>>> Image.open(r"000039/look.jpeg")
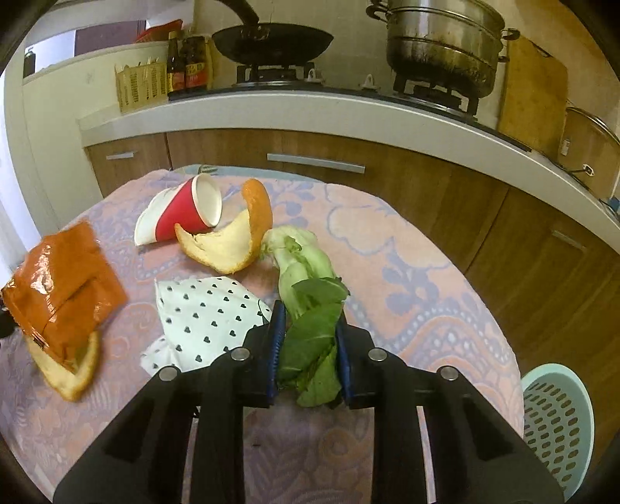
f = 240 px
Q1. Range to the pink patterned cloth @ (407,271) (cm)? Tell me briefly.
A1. The camera is 18.5 centimetres from the pink patterned cloth @ (407,271).

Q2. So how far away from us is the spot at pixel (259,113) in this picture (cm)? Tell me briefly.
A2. Looks like 28.9 centimetres.

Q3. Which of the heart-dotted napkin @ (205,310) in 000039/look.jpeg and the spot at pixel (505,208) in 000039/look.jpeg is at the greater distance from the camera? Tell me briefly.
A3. The spot at pixel (505,208) in 000039/look.jpeg is further.

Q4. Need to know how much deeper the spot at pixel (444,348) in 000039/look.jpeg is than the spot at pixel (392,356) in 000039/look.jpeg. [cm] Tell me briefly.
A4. Approximately 6.1 centimetres.

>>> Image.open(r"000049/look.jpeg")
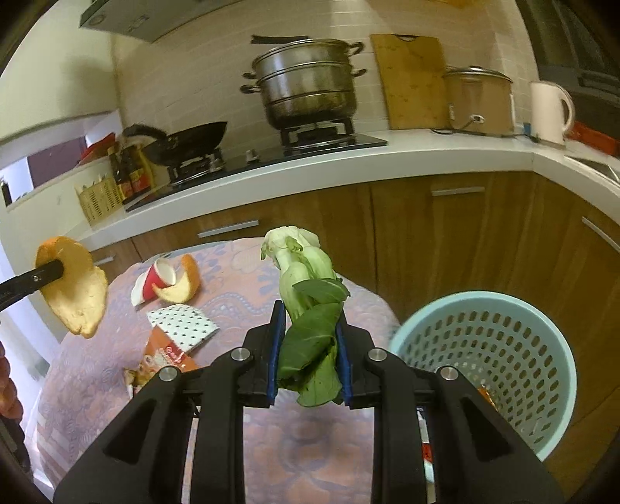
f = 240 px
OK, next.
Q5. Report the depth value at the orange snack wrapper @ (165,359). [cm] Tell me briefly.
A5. 19.2 centimetres or so.

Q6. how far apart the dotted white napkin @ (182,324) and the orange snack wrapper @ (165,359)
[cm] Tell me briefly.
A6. The distance is about 5.4 centimetres.

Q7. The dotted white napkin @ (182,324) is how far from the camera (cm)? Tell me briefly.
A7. About 23.9 centimetres.

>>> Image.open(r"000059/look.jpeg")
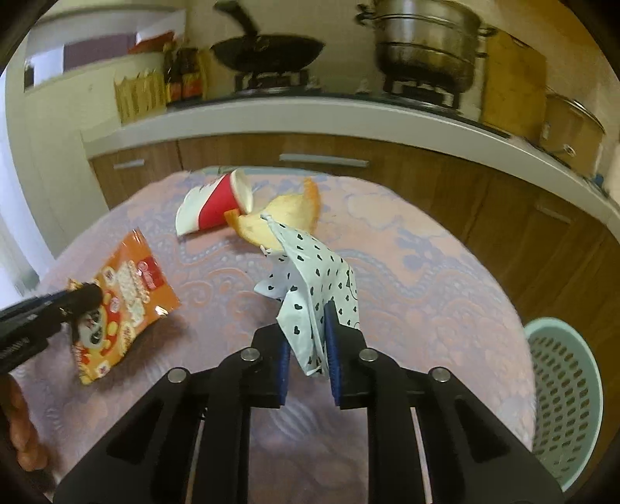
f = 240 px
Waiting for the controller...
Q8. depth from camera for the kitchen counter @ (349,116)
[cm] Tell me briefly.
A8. 30.8 centimetres from the camera.

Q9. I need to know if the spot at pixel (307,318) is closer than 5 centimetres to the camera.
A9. No.

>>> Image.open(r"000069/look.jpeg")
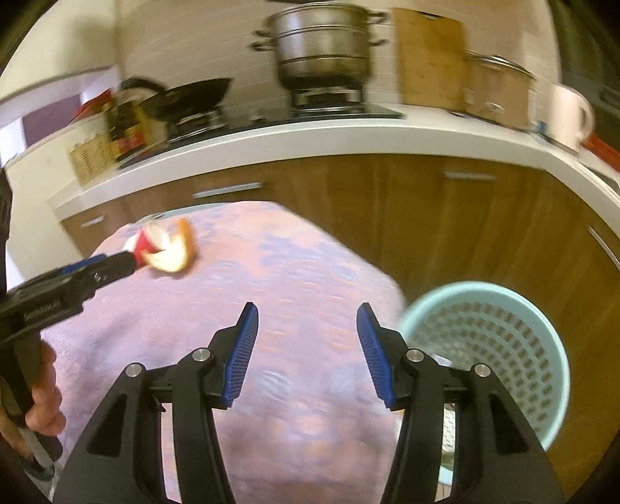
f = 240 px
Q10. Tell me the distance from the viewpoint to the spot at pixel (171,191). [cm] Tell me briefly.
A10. Approximately 43.9 centimetres.

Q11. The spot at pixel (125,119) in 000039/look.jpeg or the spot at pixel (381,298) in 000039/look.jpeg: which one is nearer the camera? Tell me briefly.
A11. Going with the spot at pixel (381,298) in 000039/look.jpeg.

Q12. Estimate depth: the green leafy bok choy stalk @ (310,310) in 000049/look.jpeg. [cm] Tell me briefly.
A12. Close to 9.9 centimetres.

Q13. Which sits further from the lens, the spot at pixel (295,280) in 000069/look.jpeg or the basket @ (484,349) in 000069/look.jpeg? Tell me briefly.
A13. the basket @ (484,349) in 000069/look.jpeg

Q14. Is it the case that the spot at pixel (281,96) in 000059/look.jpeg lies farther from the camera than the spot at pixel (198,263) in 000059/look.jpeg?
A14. Yes.

